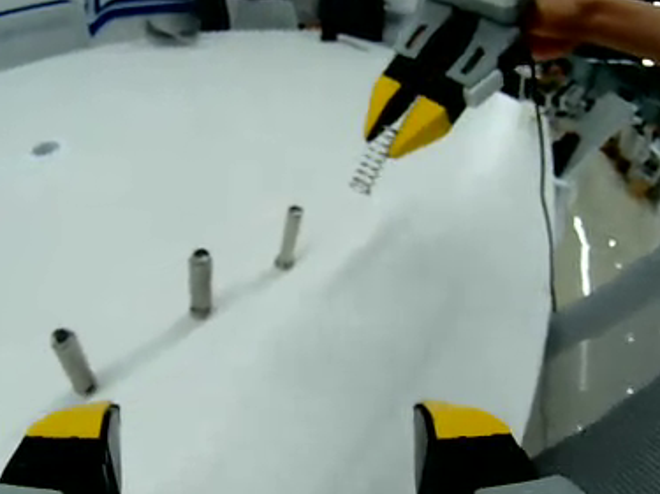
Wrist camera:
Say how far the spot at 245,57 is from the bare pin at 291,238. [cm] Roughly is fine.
Approximately 79 cm.
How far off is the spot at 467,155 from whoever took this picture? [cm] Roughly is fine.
Roughly 65 cm.
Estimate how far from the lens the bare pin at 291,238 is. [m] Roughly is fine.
It's roughly 0.30 m from the lens.
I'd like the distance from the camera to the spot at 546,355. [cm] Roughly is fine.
Maybe 34 cm.
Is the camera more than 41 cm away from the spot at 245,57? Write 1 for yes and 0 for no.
1
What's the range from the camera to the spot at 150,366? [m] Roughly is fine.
I'd estimate 0.21 m.
